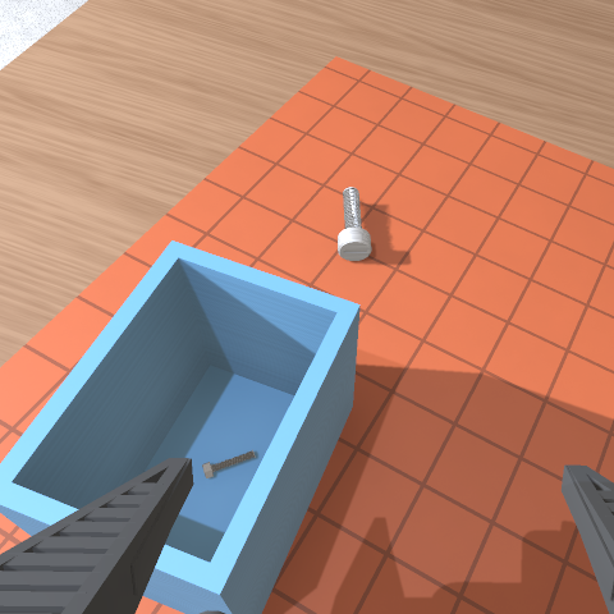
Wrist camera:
how far is the bolt near (225, 463) away from the gripper tips
Options: 77.7 cm | 37.3 cm | 8.6 cm | 17.9 cm
Answer: 17.9 cm
Up or down, and how much, to bring the fingers in line with the point at (307, 122) in the wrist camera picture?
Options: down by 5.4 cm | up by 5.4 cm
Answer: up by 5.4 cm
how far left or right do the fingers have to go to be in line with the bin near (204, 402)
Options: right by 8.7 cm | left by 8.7 cm
Answer: left by 8.7 cm
How far must I translate sideways so my jaws align with the bolt near (353, 233) (centimetres)?
Answer: left by 1.8 cm
